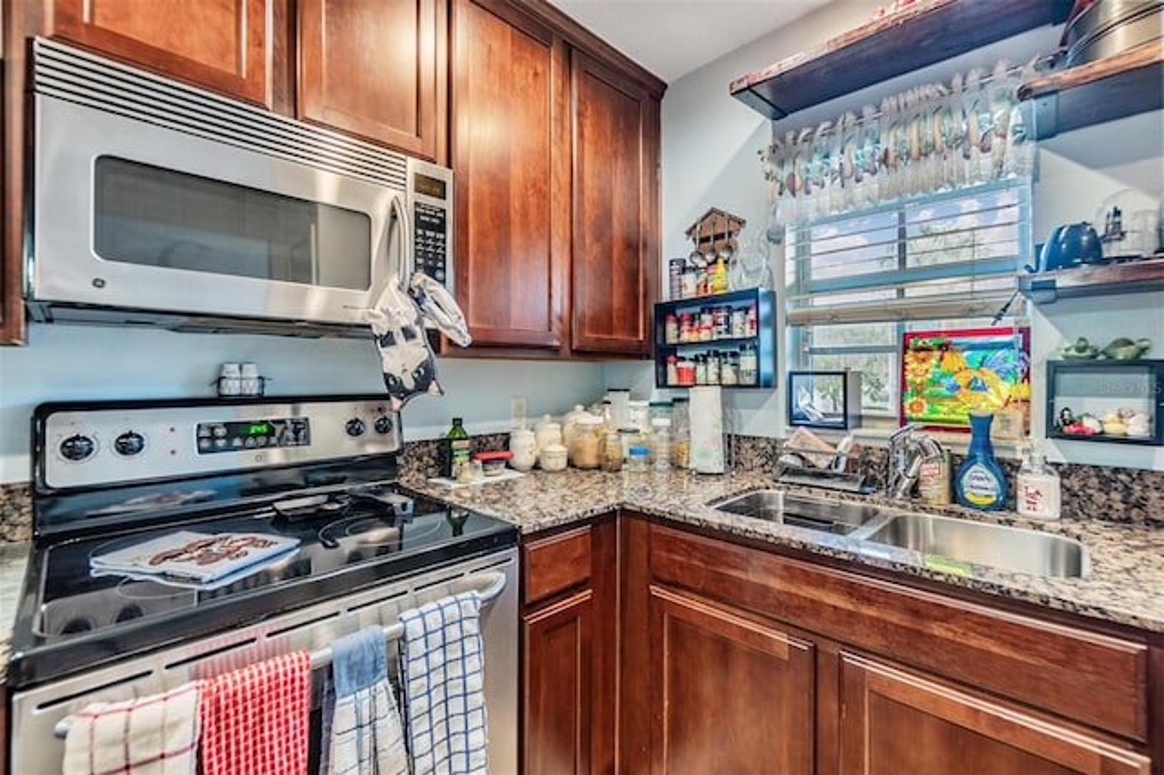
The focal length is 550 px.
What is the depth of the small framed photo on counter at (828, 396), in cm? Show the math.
Endpoints: (786, 400), (861, 400)
Real size ≈ 25.1 cm
Size in pixels = 861 - 786 = 75 px
Distance from the camera = focal length × real size / size in pixels = 550 × 25.1 / 75 = 184.1 cm
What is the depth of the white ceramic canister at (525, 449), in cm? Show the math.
Endpoints: (524, 426), (523, 472)
Real size ≈ 16.3 cm
Size in pixels = √((524 - 523)² + (472 - 426)²) = 46 px
Distance from the camera = focal length × real size / size in pixels = 550 × 16.3 / 46 = 194.9 cm
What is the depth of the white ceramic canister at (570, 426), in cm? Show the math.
Endpoints: (583, 405), (564, 442)
Real size ≈ 16.2 cm
Size in pixels = √((583 - 564)² + (442 - 405)²) = 42 px
Distance from the camera = focal length × real size / size in pixels = 550 × 16.2 / 42 = 212.1 cm
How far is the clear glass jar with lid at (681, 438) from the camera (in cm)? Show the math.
Endpoints: (680, 397), (680, 469)
Real size ≈ 26.5 cm
Size in pixels = 469 - 397 = 72 px
Distance from the camera = focal length × real size / size in pixels = 550 × 26.5 / 72 = 202.4 cm
